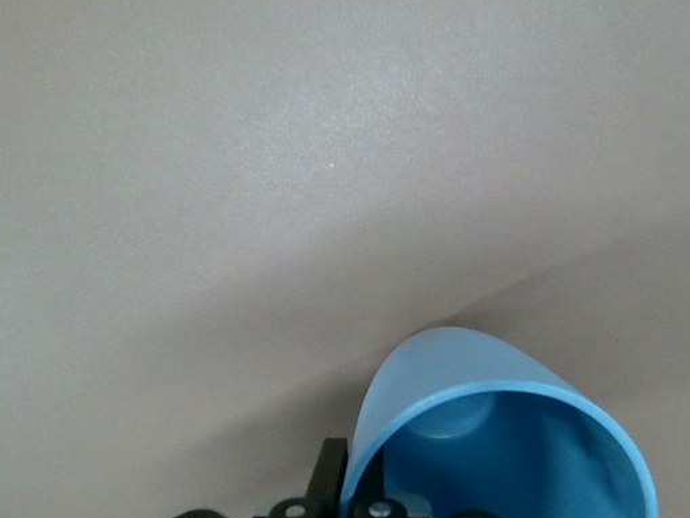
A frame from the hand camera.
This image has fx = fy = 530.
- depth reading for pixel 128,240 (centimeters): 24
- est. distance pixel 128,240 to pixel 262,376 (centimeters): 8
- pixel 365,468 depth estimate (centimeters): 13
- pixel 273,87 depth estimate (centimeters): 23
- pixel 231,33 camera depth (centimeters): 23
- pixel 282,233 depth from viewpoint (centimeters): 23
